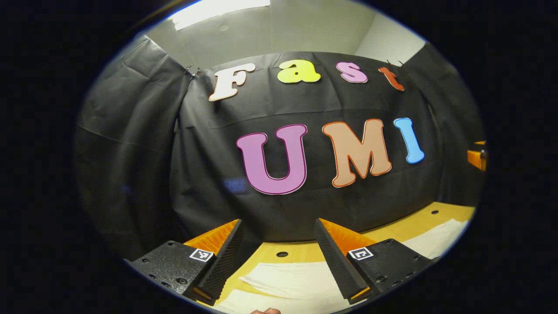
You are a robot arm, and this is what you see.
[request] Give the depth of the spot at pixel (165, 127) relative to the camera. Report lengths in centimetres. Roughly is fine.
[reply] 57cm.
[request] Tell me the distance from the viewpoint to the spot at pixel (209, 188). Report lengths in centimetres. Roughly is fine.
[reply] 59cm.
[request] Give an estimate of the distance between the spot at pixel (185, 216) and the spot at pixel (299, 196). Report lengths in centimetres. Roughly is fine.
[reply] 60cm.
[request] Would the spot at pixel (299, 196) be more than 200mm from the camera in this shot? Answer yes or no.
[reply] Yes.
